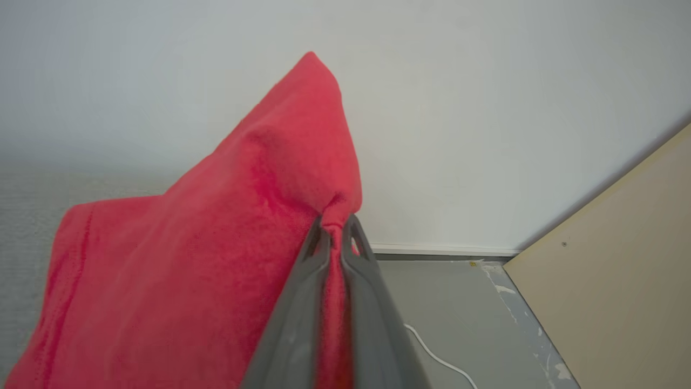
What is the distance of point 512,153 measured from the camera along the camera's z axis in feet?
1.652

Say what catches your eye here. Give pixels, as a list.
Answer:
- thin white cable (437, 356)
- beige board (621, 259)
- grey floor (459, 302)

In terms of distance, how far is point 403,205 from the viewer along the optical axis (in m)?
0.546

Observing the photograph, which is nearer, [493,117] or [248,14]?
[248,14]

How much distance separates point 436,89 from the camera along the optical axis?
0.388 m

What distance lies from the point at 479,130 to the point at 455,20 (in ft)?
0.607

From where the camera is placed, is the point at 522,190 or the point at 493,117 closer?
the point at 493,117

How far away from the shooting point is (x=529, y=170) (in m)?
0.548

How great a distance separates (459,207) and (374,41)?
390 millimetres

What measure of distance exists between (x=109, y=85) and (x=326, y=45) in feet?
0.857

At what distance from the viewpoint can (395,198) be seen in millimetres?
528

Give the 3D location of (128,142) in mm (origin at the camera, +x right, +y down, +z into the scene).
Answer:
(-294, -98, 349)

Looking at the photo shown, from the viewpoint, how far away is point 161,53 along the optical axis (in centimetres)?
29.1

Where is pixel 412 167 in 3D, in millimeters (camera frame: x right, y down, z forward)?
(120, -87, 484)

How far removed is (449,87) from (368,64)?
133 millimetres

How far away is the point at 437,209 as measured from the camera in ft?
1.888

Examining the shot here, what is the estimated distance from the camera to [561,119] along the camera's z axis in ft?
1.540
